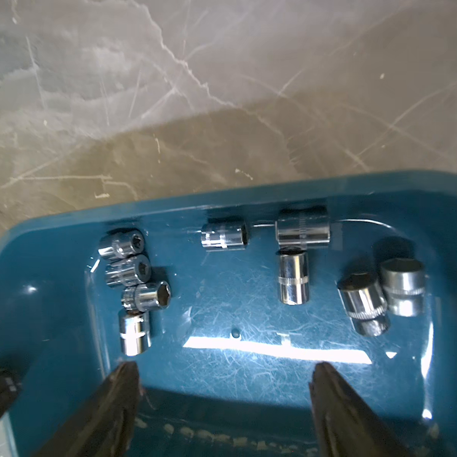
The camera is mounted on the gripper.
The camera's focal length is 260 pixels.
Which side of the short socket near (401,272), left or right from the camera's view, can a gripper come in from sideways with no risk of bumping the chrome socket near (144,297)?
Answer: right
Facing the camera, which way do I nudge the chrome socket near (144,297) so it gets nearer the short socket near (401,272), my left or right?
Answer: left
